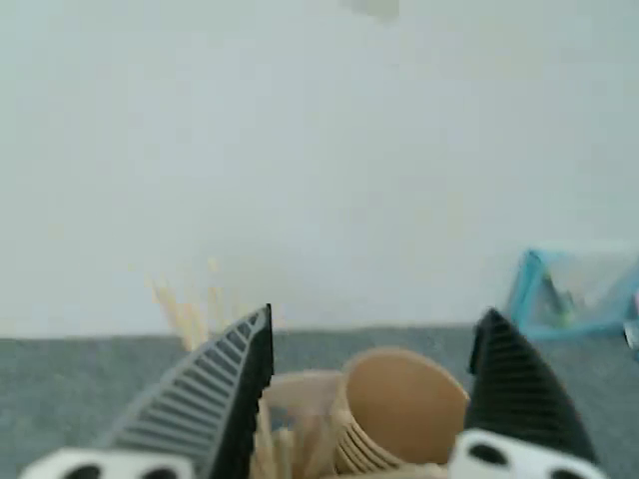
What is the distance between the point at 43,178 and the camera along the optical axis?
37.0 centimetres

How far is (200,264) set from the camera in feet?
1.500

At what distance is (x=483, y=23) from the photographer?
366 millimetres

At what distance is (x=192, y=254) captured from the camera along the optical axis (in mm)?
449

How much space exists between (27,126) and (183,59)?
12.8 cm

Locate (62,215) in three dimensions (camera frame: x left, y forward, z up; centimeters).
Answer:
(21.4, 39.3, 1.8)

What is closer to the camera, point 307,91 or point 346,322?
point 307,91

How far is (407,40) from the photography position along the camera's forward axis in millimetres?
360

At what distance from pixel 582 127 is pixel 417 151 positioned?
17.1cm

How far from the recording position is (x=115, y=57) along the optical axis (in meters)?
0.322

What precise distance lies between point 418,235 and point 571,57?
8.50 inches

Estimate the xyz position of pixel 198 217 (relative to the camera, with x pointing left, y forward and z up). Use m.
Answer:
(0.106, 0.426, 0.018)

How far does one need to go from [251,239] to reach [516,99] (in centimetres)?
28.3

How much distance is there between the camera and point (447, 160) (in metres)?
0.447

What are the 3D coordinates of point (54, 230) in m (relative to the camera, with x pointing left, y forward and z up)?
(0.224, 0.399, 0.005)

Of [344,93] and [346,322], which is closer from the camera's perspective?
[344,93]

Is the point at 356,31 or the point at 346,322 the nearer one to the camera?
the point at 356,31

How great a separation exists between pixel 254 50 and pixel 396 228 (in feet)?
0.782

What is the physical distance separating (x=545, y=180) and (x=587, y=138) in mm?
56

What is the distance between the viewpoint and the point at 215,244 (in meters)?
0.448

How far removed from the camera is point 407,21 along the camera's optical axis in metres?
0.350
